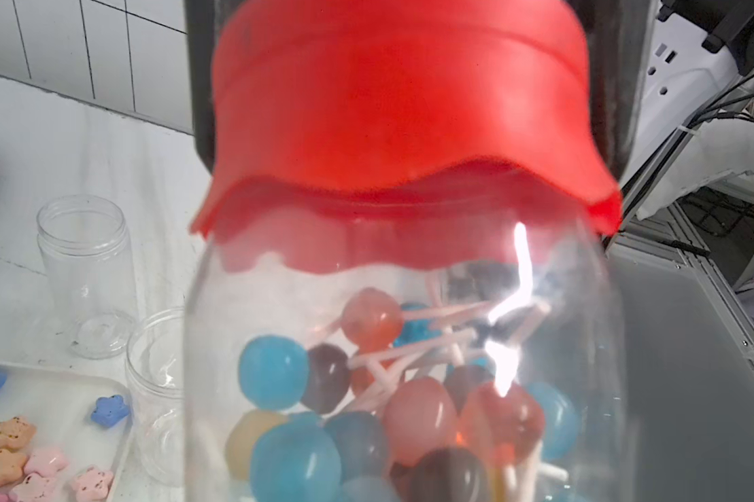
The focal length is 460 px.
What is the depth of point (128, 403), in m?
0.36
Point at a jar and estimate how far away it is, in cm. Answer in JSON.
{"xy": [83, 239], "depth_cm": 32.6}
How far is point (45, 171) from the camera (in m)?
0.49
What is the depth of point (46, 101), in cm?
55.6
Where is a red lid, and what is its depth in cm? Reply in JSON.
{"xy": [401, 64], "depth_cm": 5.1}
